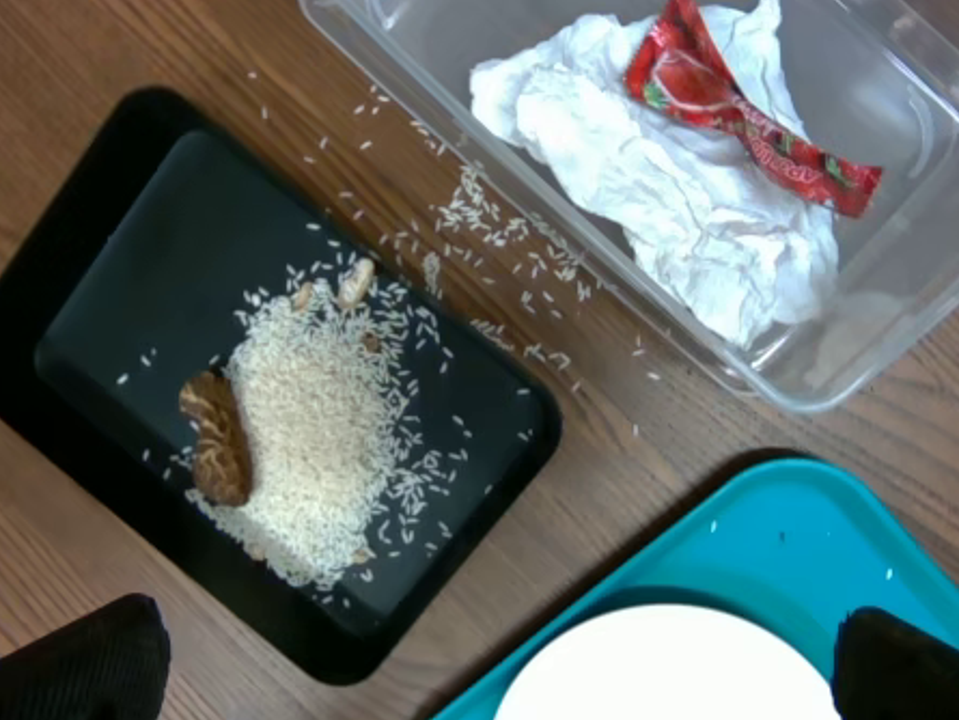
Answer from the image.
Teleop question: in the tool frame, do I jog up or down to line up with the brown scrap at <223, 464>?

Down

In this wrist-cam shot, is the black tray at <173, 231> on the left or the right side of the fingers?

Left

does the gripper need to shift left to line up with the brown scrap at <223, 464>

Yes

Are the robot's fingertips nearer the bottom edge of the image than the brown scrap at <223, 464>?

Yes

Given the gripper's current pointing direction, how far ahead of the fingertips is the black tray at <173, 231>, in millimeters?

Approx. 300 mm

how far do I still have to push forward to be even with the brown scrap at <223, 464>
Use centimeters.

Approx. 23.2 cm

